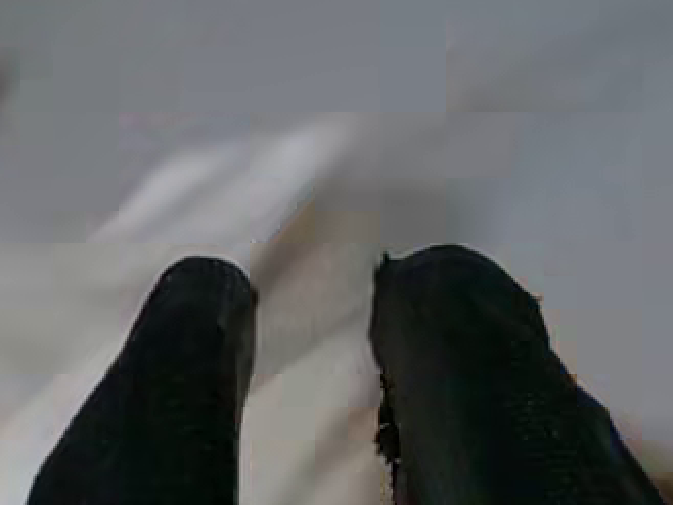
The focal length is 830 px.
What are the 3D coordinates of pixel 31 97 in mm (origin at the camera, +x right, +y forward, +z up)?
(-151, 386, 77)

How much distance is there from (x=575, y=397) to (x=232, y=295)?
0.124 feet

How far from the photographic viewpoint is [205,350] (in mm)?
78

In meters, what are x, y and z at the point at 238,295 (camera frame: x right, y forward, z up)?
(-0.011, 0.093, -0.005)

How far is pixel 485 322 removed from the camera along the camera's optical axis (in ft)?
0.260

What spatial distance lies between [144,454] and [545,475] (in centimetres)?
3.1

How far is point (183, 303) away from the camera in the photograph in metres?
0.086

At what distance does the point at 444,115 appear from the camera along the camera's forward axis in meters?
0.285

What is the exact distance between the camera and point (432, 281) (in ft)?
0.294

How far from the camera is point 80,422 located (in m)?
0.070

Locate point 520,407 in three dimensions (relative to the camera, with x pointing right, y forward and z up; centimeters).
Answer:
(1.5, 6.9, -1.3)

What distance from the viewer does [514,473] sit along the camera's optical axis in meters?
0.065

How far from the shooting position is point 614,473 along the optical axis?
6.5 centimetres

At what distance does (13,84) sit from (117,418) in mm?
377

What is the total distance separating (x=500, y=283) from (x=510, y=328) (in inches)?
0.42

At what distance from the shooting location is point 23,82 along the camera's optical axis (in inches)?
15.72
